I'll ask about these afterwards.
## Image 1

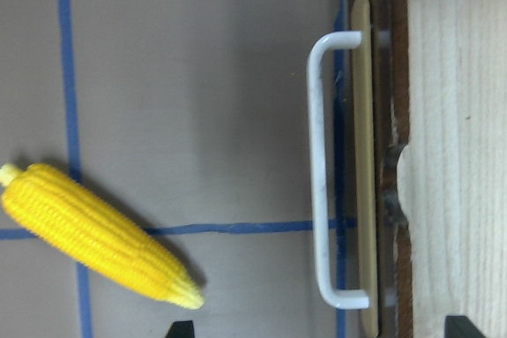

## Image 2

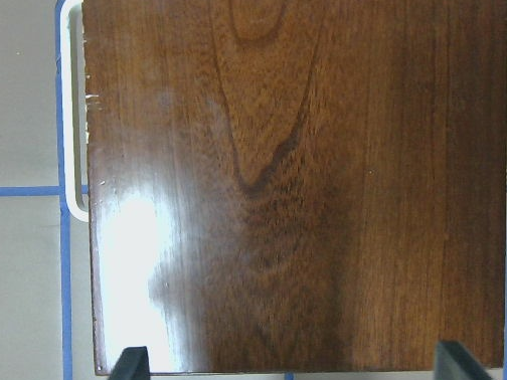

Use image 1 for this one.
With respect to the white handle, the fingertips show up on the left side of the frame.
